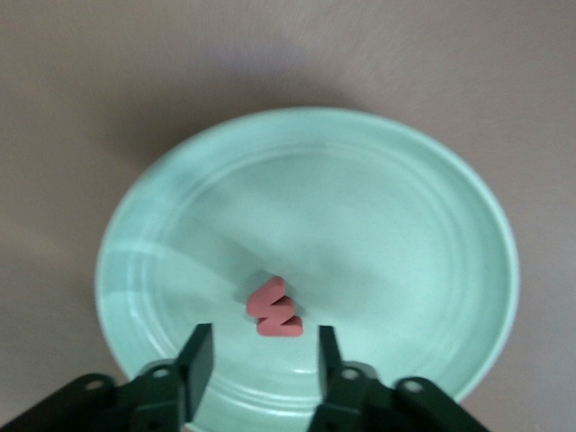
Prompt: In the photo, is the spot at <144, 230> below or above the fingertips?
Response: Above.

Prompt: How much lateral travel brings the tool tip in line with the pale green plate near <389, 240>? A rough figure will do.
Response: 0.06 meters right.

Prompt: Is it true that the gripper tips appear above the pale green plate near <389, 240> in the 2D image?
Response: No.

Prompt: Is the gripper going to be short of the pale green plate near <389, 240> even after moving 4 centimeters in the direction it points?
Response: No.

